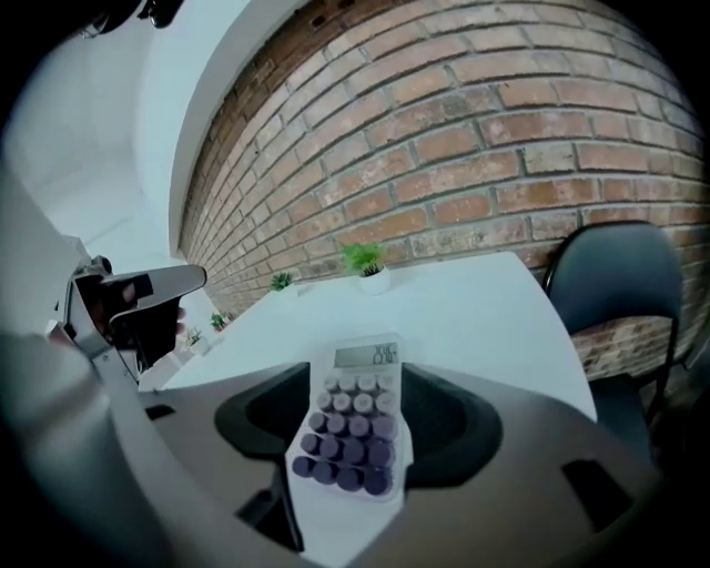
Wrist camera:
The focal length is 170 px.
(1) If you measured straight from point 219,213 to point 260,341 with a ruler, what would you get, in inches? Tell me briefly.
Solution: A straight line from point 219,213 to point 260,341 would be 26.0 inches long.
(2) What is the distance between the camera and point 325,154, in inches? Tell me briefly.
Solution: Point 325,154 lies at roughly 12.1 inches from the camera.
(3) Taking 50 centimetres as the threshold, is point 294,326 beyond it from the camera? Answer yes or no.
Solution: no
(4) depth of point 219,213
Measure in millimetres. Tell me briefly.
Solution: Point 219,213 has a depth from the camera of 606 millimetres.
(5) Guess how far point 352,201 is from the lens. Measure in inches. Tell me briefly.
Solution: The depth of point 352,201 is 13.5 inches.
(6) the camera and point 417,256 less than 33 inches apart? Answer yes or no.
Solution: yes
